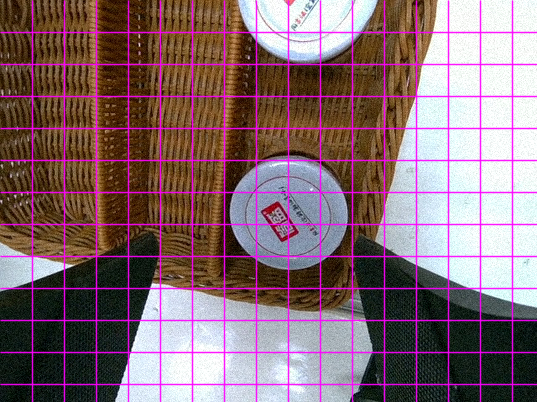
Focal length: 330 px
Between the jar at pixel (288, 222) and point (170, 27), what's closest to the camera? the jar at pixel (288, 222)
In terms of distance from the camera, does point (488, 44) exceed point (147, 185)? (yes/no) no
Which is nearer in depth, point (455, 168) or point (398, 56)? point (398, 56)
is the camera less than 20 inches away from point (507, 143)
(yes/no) yes
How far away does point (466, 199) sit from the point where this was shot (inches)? around 10.0 inches
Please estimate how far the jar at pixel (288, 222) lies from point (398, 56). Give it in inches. around 4.3 inches
